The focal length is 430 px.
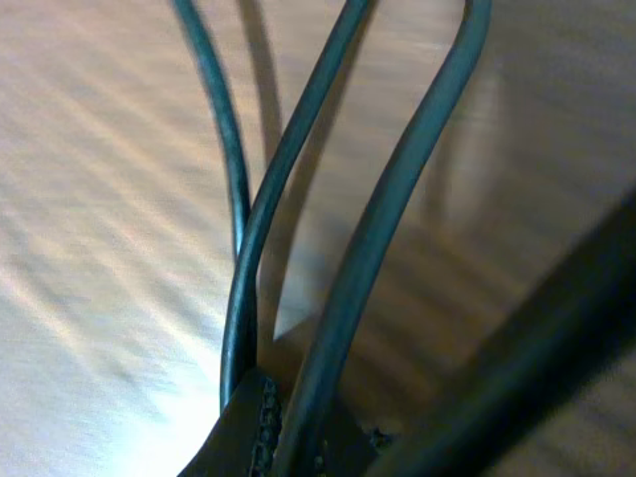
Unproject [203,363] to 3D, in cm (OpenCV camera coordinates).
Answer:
(-2.8, 3.0, 10.3)

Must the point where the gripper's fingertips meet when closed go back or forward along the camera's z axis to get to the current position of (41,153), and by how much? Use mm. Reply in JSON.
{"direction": "forward", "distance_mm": 18}

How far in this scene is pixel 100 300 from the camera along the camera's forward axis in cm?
10.8

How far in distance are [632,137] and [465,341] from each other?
5.2 cm

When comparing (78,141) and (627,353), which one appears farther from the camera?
(78,141)

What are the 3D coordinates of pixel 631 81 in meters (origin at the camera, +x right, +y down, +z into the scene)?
(0.062, -0.031, 0.089)

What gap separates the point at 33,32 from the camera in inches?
4.49

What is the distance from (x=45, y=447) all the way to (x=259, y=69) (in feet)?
0.374

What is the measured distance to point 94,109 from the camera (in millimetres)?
110

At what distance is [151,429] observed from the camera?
10.5 centimetres

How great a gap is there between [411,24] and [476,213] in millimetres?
44

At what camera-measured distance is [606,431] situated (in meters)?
0.086

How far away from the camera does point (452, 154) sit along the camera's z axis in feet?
0.310

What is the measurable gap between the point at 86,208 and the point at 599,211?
0.391 feet

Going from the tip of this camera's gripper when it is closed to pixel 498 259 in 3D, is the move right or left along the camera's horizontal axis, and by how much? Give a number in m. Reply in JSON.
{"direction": "right", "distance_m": 0.045}

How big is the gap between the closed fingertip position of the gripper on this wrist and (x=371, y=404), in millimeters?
20

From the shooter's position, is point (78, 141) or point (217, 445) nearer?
point (217, 445)

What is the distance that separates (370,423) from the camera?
9.6cm

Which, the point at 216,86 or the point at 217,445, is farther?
the point at 216,86

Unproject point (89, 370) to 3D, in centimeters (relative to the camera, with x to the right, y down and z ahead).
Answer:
(-6.0, 3.5, 10.8)

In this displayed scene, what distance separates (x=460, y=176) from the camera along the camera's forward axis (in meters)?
0.094

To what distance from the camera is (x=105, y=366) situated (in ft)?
0.353

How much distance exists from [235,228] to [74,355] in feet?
0.185

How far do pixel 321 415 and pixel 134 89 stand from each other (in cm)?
9.1

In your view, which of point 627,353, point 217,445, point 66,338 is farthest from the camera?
point 66,338

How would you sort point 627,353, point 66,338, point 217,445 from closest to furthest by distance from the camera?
point 217,445 → point 627,353 → point 66,338

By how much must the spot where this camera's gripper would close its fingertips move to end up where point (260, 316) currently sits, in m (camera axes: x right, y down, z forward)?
(-0.006, -0.016, 0.006)
